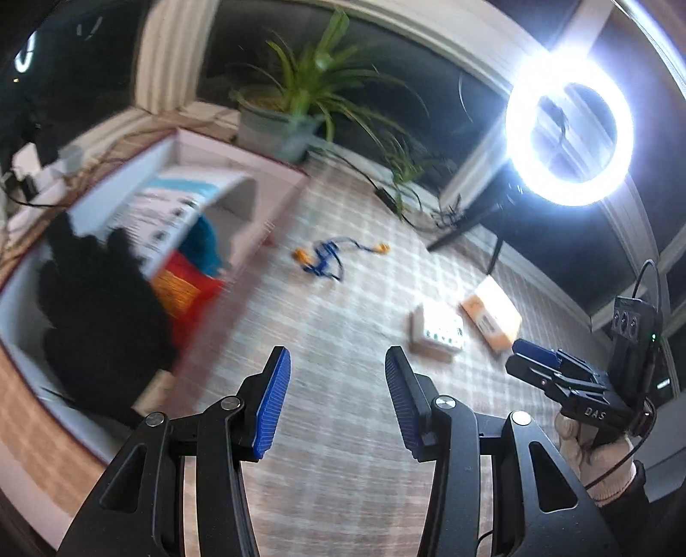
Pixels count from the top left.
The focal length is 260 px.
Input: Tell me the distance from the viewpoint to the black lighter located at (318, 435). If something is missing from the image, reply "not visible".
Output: not visible
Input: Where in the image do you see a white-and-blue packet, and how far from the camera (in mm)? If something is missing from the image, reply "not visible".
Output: (171, 205), 204 millimeters
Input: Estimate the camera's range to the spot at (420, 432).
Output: Around 69 millimeters.
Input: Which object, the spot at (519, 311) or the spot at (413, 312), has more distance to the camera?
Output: The spot at (519, 311) sits farther back.
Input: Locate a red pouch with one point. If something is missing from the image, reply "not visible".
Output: (188, 282)
